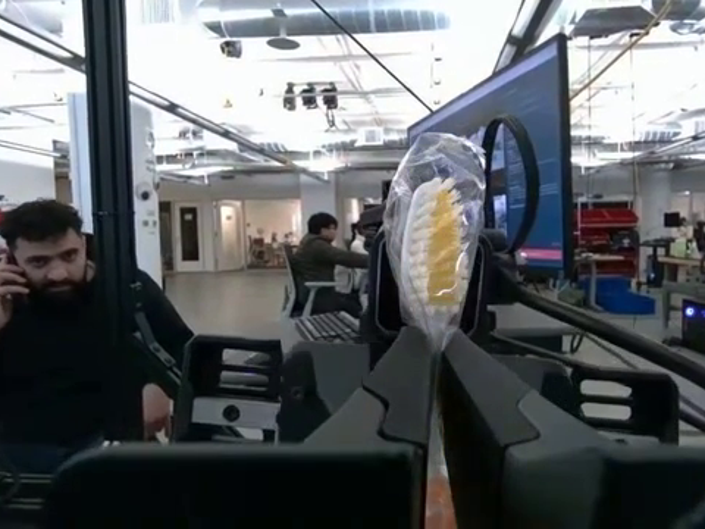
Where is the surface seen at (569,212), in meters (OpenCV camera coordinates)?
(0.379, -0.091, 0.803)

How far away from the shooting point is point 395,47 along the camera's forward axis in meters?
3.800

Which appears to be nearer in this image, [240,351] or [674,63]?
[240,351]

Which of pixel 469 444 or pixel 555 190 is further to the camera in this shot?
pixel 555 190

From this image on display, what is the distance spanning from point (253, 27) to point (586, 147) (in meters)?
3.477

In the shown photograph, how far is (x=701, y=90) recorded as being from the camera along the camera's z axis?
4363 mm

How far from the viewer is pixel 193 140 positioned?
4901mm

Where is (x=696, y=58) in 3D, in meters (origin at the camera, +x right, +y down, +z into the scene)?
(3.114, -1.868, 4.050)

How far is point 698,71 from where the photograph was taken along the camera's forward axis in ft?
13.508

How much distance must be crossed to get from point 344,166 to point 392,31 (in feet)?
6.149

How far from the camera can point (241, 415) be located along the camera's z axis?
0.192 meters

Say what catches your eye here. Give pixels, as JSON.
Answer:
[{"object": "wrapped orange-and-white toothbrush", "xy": [432, 241]}, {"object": "person", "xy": [43, 353]}]

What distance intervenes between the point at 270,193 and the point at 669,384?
16.507ft

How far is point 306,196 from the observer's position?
509.1 cm

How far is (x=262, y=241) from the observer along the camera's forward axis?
16.641ft

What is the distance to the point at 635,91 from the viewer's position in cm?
439.5

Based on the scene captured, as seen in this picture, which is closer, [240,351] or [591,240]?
[240,351]

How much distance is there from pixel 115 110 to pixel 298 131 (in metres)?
4.522
